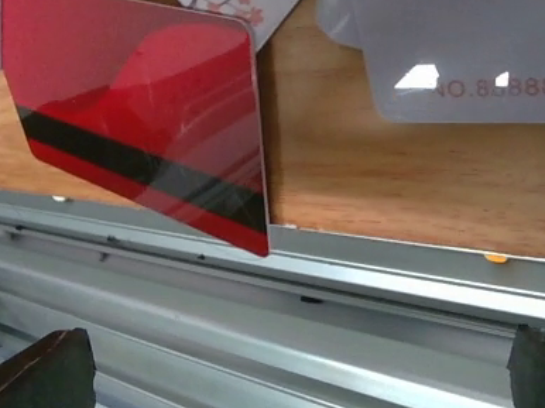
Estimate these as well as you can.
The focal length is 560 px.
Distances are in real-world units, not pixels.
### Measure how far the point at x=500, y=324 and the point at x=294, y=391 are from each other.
~6 centimeters

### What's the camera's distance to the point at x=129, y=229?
About 19 centimeters.

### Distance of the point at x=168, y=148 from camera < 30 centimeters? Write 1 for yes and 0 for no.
1

